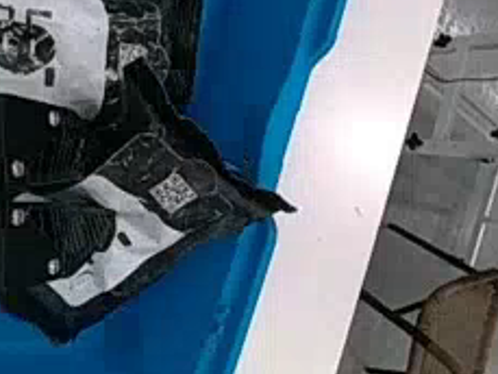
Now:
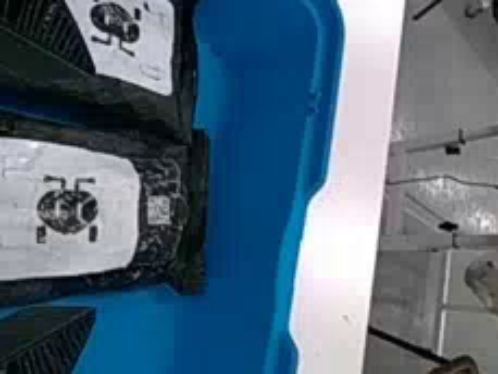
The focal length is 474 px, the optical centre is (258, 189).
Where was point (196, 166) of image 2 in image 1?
[184, 15]
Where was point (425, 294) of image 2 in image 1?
[467, 205]
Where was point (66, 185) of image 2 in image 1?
[15, 16]
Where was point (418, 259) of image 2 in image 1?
[467, 170]
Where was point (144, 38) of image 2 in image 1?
out of view
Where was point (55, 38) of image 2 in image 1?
out of view
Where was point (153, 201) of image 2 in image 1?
[125, 49]
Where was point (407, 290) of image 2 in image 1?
[448, 198]
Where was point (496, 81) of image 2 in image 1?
out of view
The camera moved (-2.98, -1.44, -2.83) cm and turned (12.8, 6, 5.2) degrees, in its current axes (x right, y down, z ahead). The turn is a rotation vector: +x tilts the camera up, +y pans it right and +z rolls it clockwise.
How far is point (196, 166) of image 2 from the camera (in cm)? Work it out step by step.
In image 1: (184, 15)
Lens distortion: small
With the camera's turn undone = (184, 15) rotated by (-12.8, -6, -5.2) degrees = (127, 134)
Shift in x = 127 - 196 = -69 px
Pixels from centre = 127 - 258 = -131 px
Depth = (focal length · move right - pixels from centre · move ahead) / shift = (474 · (-2.98) - (-131) · (-2.83)) / (-69) = (-1412.52 - 370.73) / (-69) = -1783.25 / (-69) = 25.8 cm
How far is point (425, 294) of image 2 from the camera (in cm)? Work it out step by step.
In image 1: (467, 205)
Lens distortion: small
With the camera's turn undone = (467, 205) rotated by (-12.8, -6, -5.2) degrees = (420, 294)
Shift in x = 420 - 425 = -5 px, too small to triangulate
Depth by eye ≈ 210.0 cm
